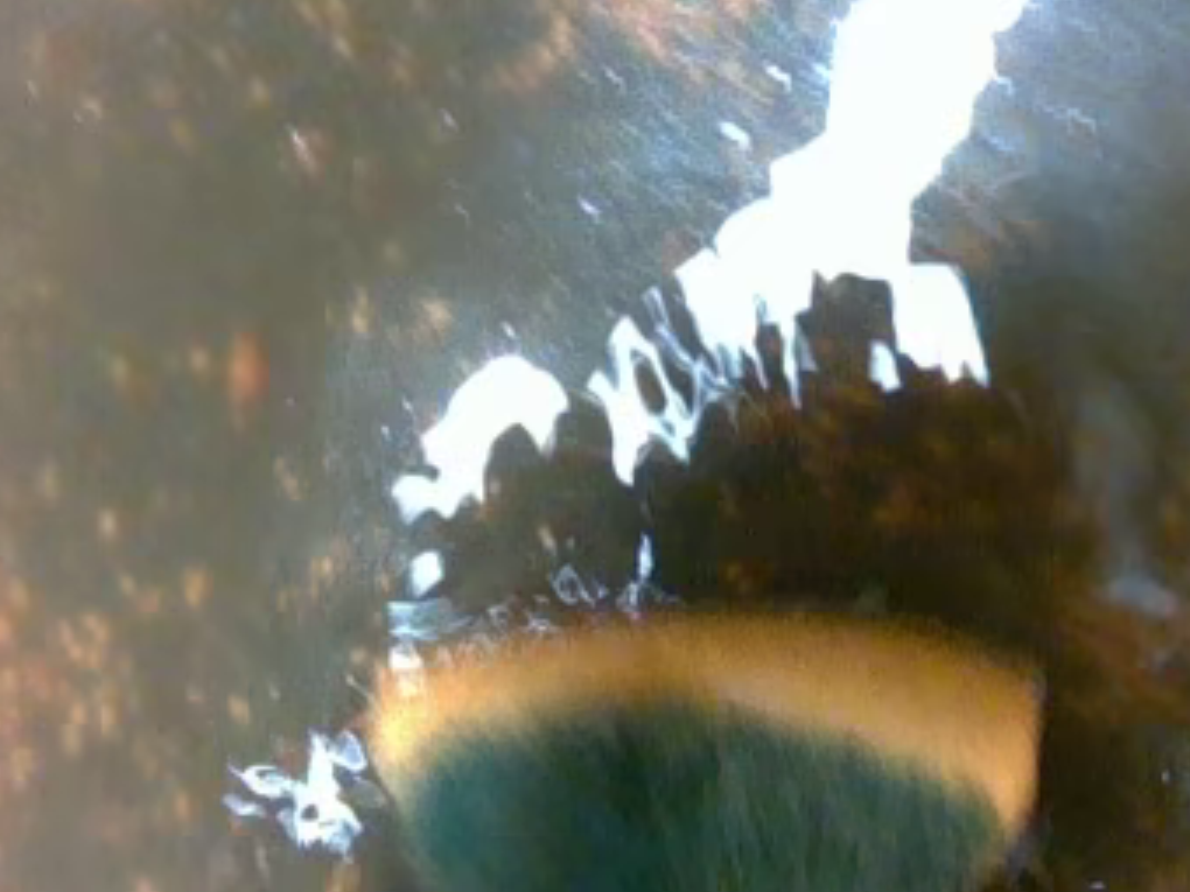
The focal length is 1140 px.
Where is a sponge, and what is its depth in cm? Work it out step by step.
Position in the image: (712, 795)
Opposite edges: (418, 879), (985, 879)
Size in the image = 985 - 418 = 567 px
True size ≈ 4.4 cm
Distance from the camera = focal length * true size / size in the image = 1140 * 4.4 / 567 = 8.8 cm
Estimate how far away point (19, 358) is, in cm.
10.5
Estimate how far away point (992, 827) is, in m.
0.086
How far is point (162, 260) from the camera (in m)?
0.102
